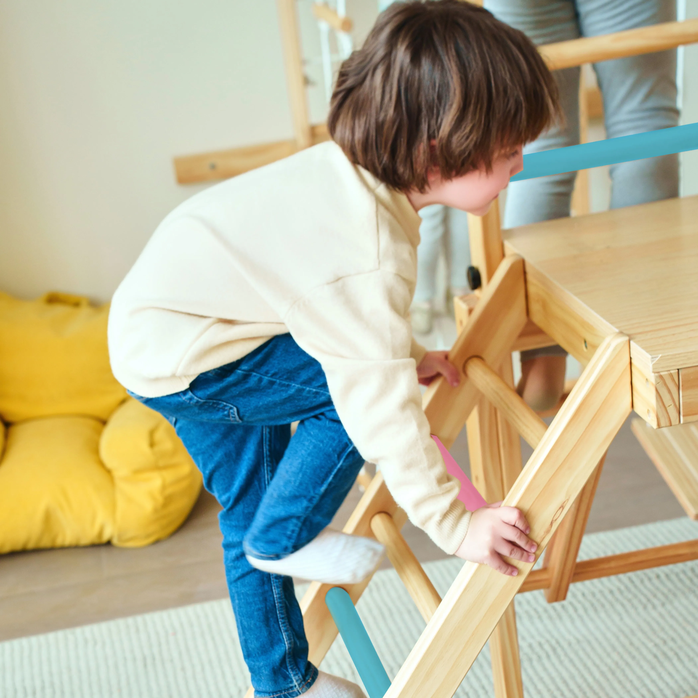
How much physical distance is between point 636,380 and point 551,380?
0.57 metres

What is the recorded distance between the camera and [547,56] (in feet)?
2.86

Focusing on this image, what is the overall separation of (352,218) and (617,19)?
2.17ft

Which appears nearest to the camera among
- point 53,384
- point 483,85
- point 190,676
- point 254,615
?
point 483,85

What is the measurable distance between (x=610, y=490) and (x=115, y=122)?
1.57 metres

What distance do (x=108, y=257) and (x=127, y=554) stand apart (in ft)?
2.93

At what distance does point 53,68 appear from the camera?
200cm

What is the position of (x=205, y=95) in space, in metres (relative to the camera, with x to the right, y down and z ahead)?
(-0.39, -0.69, 2.04)

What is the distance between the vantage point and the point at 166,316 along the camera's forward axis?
2.48 ft

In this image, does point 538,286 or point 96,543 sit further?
point 96,543

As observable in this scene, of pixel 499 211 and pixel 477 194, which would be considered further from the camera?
pixel 499 211

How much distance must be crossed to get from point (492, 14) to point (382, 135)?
0.53ft

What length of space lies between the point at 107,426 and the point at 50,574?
14.5 inches

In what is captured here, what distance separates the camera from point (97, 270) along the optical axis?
216 cm

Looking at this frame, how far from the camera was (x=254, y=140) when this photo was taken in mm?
2109

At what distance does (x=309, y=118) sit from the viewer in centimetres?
196

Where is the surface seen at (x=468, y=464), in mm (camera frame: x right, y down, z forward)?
(301, 288, 1892)

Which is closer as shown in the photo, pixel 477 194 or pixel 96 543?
pixel 477 194

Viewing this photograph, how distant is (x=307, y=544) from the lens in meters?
0.81

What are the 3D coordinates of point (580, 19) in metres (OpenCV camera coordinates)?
(0.35, -0.50, 1.15)

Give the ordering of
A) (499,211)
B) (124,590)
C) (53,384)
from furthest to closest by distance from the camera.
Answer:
(53,384), (124,590), (499,211)

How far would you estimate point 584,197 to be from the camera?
204 cm

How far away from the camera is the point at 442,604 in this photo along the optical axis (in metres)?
0.71
